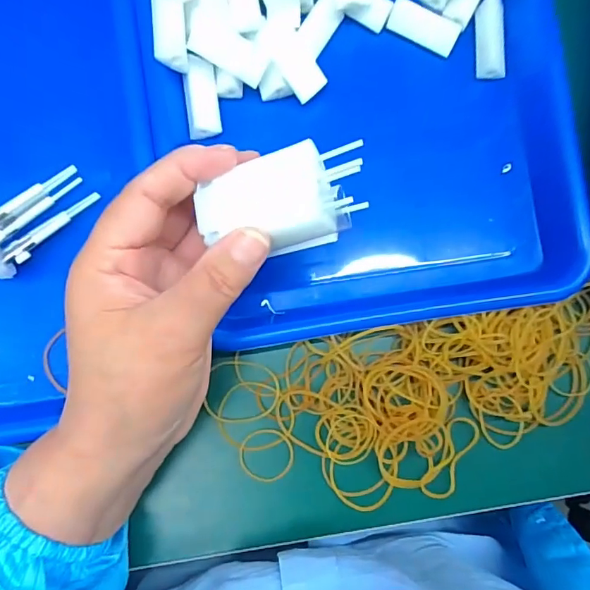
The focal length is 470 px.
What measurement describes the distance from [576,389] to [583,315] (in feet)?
0.157

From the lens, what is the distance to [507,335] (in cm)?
27.7

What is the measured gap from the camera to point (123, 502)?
223 mm

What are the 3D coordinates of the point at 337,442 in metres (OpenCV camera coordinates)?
(0.027, 0.092, 0.283)

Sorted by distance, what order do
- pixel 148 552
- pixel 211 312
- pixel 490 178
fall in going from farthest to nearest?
pixel 490 178 → pixel 148 552 → pixel 211 312

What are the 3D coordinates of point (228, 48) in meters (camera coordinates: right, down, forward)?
(-0.039, -0.144, 0.291)

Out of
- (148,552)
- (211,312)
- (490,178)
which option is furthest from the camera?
(490,178)

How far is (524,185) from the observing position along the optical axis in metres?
0.307

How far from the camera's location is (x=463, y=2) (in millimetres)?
315

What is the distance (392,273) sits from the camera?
0.300 m

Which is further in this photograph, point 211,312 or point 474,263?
point 474,263

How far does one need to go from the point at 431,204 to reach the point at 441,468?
170 millimetres

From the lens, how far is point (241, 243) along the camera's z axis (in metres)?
0.194

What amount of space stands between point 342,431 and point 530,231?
0.176 meters

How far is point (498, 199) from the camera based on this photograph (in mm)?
307

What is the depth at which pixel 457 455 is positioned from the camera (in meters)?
0.285

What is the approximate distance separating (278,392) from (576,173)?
223 mm

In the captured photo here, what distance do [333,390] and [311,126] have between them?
0.171 m

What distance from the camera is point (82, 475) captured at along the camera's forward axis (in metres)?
0.198

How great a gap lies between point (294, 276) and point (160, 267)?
100mm

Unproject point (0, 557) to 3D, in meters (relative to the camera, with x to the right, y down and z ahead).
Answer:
(-0.129, 0.115, 0.198)

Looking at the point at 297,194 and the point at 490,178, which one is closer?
the point at 297,194

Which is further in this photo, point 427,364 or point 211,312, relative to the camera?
point 427,364
